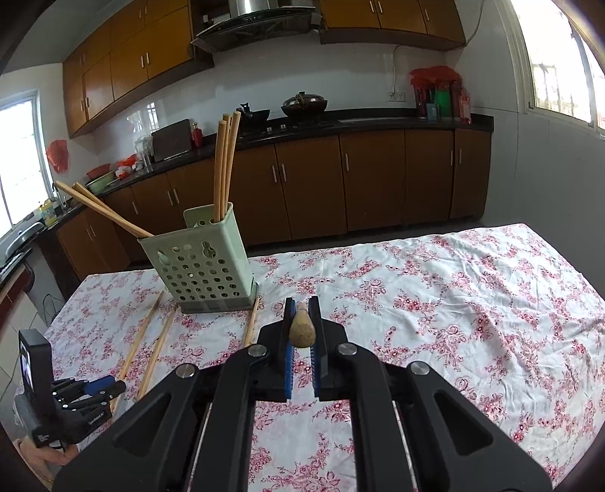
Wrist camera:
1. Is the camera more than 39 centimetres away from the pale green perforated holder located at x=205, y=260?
No
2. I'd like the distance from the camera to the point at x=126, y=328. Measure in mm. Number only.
303
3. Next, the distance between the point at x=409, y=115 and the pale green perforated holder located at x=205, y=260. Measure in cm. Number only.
200.2
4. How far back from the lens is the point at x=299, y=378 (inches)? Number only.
8.7
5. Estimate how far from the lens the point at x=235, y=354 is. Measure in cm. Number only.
7.5
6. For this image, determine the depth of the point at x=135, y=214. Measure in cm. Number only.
147.9
